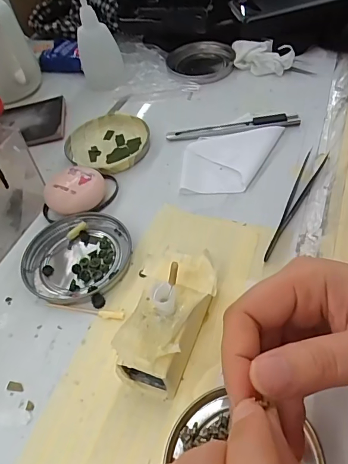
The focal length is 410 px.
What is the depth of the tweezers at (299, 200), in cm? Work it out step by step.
Edges: (327, 153), (264, 262)
Real size parallel to the image plane ≈ 10.1 cm
Apparent size = √((327 − 264)² + (262 − 153)²) = 126 px
Distance = focal length × real size ÷ apparent size = 410 × 10.1 ÷ 126 = 32.9 cm
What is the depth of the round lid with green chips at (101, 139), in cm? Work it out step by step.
Edges: (65, 143), (149, 143)
Real size parallel to the image plane ≈ 8.1 cm
Apparent size = 149 − 65 = 84 px
Distance = focal length × real size ÷ apparent size = 410 × 8.1 ÷ 84 = 39.5 cm
